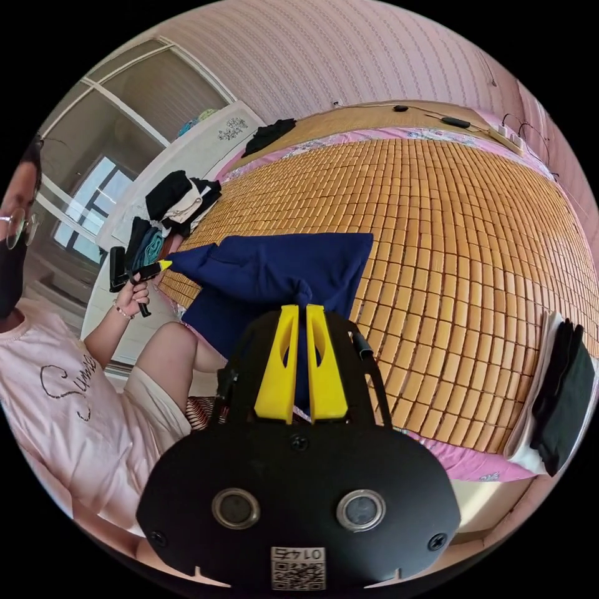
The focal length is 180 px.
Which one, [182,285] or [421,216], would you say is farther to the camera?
[182,285]

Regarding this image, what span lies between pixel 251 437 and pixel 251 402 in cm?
1.7

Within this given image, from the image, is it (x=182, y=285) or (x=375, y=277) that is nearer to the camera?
(x=375, y=277)

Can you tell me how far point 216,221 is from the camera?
2.226 ft

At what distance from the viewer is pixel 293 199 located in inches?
18.46

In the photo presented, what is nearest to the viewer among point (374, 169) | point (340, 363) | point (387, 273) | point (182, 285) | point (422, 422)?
point (340, 363)

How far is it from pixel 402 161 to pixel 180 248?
3.464 feet

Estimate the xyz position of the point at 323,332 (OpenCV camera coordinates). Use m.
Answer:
(0.013, 0.014, 0.094)

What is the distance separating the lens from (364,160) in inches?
16.11

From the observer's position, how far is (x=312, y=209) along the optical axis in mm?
410

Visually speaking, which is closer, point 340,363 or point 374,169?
point 340,363

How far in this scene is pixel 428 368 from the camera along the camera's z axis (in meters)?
0.188

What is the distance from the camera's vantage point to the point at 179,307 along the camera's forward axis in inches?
21.60

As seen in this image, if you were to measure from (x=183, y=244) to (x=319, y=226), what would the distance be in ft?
2.636

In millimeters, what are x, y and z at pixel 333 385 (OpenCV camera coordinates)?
(14, 33, 68)

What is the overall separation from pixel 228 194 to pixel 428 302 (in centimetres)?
98.4

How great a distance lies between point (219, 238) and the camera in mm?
586

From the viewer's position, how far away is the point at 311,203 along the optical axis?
0.422 m

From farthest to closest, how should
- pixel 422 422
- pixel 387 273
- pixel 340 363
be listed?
pixel 387 273
pixel 422 422
pixel 340 363

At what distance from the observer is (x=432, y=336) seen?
19.9 centimetres

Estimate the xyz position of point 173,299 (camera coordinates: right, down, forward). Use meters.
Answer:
(-0.503, -0.028, 0.594)

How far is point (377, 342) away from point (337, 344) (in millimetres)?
175

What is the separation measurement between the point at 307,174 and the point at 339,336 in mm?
613
